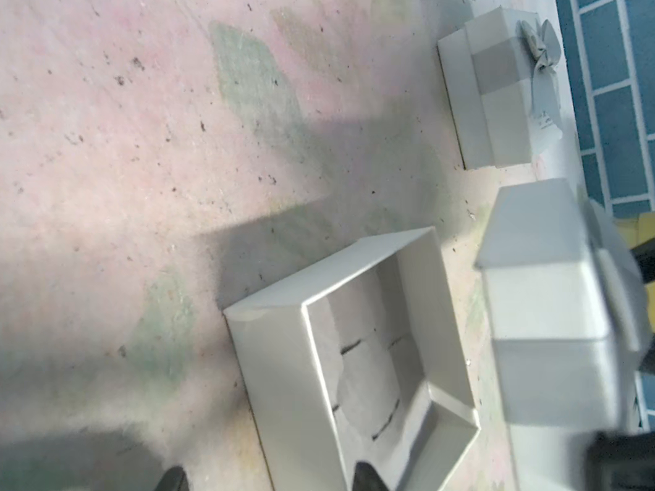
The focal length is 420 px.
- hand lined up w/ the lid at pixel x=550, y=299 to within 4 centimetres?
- no
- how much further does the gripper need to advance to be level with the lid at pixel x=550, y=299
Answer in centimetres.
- 0.6 centimetres
